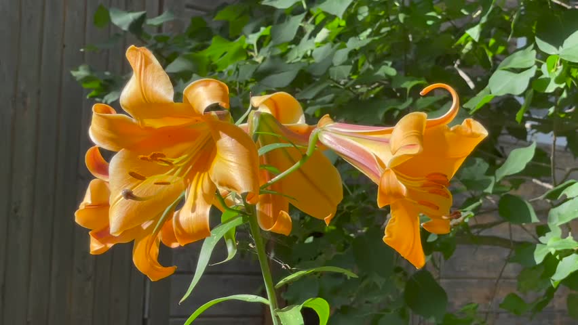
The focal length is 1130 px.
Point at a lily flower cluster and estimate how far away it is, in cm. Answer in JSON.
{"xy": [255, 164], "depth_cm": 91.8}
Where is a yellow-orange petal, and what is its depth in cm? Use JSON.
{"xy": [445, 149], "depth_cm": 99.0}
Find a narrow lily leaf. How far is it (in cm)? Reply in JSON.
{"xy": [208, 252], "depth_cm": 101.9}
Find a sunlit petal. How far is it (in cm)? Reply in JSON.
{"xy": [235, 160], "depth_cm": 91.7}
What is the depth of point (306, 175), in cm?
102.8
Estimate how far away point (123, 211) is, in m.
0.958
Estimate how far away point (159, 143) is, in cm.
100.1
